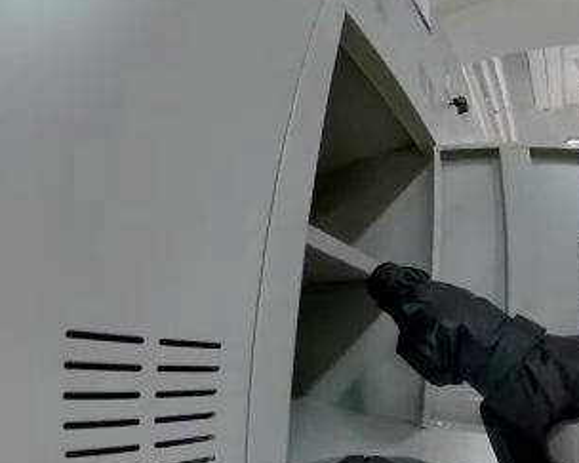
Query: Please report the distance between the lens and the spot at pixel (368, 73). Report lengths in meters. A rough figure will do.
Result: About 0.33 meters
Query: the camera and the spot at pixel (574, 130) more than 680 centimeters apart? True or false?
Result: False
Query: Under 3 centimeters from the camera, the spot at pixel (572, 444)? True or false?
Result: False
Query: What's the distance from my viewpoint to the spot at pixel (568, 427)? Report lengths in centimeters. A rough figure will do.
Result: About 8 centimeters
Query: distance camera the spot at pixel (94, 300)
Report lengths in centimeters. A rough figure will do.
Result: About 10 centimeters
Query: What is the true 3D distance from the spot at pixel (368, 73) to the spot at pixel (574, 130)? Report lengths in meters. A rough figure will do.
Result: About 5.71 meters
